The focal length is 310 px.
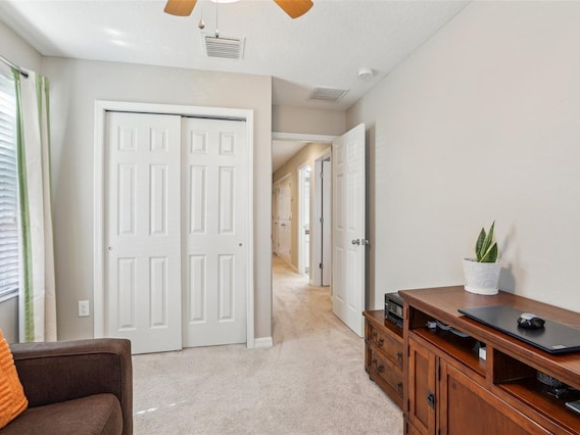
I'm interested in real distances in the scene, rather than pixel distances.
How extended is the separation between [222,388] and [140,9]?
7.93ft

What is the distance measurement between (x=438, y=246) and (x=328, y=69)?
1.67 metres

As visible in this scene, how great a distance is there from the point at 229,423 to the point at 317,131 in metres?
2.90

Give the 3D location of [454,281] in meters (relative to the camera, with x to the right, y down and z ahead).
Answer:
(1.01, 0.39, 1.88)

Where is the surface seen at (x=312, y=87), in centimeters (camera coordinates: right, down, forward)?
(22, -124, 293)

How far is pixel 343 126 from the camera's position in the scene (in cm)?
361

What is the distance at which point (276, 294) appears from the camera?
4.46m

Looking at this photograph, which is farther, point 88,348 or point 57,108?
point 57,108

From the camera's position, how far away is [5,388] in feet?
3.45

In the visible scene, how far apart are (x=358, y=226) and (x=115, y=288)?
85.5 inches

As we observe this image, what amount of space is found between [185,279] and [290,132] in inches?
75.2

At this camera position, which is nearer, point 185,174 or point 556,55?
point 556,55

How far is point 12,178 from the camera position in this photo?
2.07 meters

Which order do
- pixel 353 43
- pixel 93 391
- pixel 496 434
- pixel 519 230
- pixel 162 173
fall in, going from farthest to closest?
pixel 162 173
pixel 353 43
pixel 519 230
pixel 93 391
pixel 496 434

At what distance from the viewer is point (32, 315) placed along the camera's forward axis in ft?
6.92

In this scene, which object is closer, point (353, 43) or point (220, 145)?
point (353, 43)

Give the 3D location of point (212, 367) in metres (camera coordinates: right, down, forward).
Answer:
(-0.58, 1.13, 2.32)

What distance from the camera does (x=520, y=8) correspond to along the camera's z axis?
1.46 m

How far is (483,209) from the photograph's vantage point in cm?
168

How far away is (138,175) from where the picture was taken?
2.54 metres

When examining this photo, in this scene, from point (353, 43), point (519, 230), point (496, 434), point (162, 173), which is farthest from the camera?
point (162, 173)

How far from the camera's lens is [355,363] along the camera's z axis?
237 centimetres

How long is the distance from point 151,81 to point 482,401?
294cm
